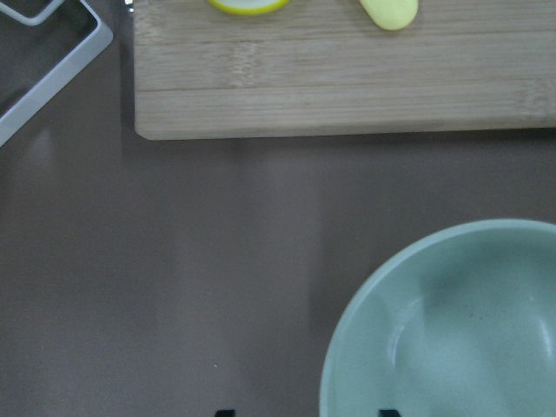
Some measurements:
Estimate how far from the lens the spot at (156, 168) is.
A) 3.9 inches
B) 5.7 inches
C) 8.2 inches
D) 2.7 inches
C
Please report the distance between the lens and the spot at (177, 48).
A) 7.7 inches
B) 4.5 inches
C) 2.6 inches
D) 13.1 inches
A
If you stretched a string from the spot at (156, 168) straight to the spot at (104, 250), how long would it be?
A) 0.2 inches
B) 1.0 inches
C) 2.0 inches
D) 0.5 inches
C
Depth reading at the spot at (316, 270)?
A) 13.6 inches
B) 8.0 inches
B
